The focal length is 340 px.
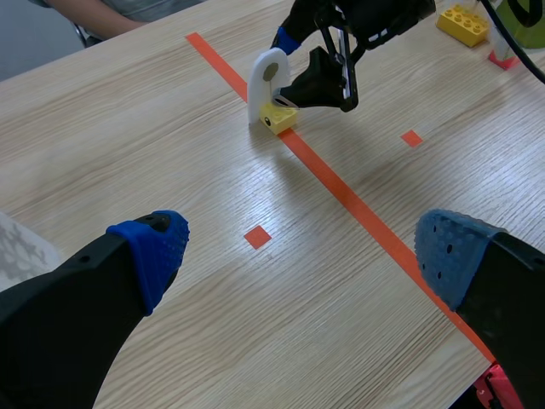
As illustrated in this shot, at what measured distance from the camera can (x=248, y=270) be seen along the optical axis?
313 millimetres

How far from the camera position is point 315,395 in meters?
0.265

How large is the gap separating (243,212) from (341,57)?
172 millimetres

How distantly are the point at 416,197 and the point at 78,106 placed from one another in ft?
1.353

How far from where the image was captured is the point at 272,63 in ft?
1.108

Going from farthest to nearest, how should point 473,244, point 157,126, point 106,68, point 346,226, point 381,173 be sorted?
point 106,68 > point 157,126 > point 381,173 > point 346,226 > point 473,244

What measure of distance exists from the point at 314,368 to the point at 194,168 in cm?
23.3

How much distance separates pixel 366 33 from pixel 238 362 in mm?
296

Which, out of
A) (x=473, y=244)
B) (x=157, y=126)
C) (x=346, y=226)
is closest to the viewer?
(x=473, y=244)

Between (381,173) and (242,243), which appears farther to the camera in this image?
(381,173)

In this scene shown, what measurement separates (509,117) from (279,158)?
280 mm

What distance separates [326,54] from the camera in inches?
11.90

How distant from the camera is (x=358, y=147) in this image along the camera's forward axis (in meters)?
0.376

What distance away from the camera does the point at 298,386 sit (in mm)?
268

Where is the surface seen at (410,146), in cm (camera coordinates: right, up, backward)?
(15.2, 7.4, -37.7)

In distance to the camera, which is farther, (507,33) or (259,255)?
(507,33)

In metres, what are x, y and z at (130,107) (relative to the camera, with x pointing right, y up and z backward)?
(-0.177, 0.127, -0.408)

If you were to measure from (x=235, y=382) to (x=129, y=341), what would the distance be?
9.7 centimetres

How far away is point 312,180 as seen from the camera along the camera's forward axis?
35.8cm

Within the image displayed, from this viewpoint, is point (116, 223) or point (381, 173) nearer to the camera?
point (116, 223)

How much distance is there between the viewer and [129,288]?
8.8 cm

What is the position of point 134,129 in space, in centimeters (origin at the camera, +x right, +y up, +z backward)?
(-16.6, 9.6, -39.2)

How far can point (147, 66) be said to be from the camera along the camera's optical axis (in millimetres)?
442
